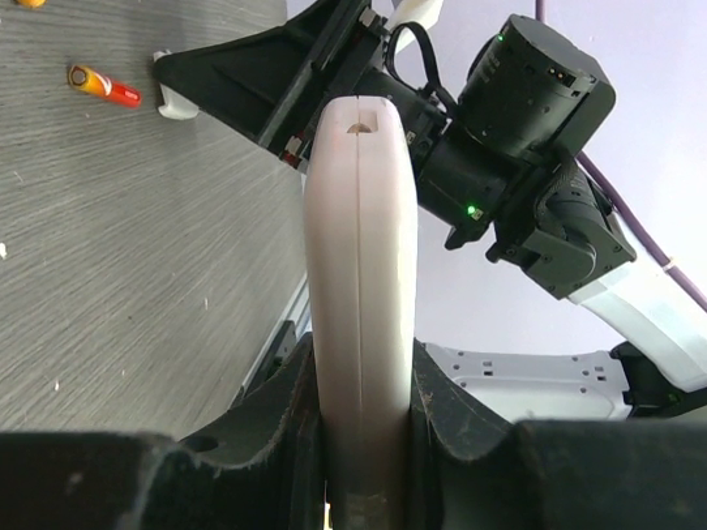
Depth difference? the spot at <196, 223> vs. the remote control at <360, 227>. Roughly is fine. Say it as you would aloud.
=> Eleven inches.
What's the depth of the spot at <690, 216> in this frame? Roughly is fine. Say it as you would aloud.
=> Twenty-eight inches.
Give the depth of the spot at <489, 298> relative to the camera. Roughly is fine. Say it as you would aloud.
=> Thirty-one inches.
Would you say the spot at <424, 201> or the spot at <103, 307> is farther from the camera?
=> The spot at <424, 201>.
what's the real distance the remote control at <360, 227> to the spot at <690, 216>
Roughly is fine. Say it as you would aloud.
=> Thirty-one inches.
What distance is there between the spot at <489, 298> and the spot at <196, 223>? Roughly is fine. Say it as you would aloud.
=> Twenty-one inches.
